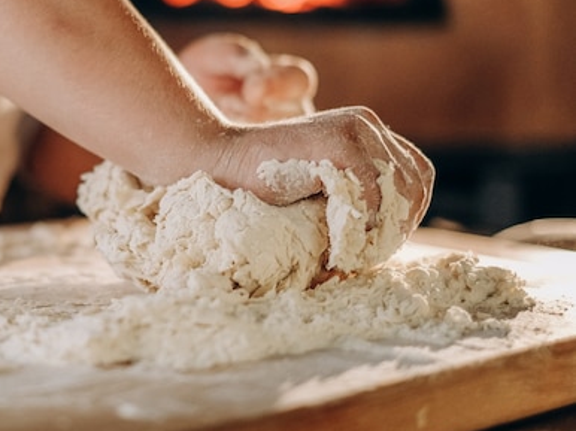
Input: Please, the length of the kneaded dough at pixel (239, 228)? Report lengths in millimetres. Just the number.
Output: 204
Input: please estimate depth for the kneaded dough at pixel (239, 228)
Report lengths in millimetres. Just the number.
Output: 1004
